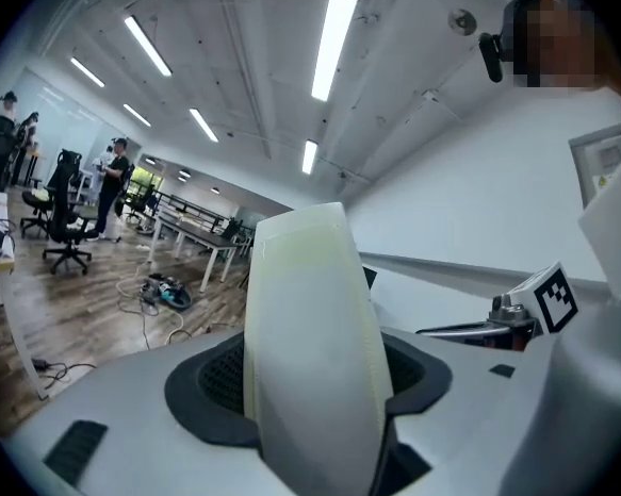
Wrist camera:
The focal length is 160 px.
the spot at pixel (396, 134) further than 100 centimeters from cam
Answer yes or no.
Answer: Yes.
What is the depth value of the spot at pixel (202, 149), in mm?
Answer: 4173 millimeters.
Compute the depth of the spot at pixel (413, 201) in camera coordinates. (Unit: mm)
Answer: 1661 millimeters.
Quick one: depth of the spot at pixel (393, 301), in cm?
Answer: 158.4 centimeters.
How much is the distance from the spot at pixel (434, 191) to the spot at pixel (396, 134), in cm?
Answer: 117.0 centimeters.
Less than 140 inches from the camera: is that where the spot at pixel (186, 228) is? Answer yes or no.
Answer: Yes.
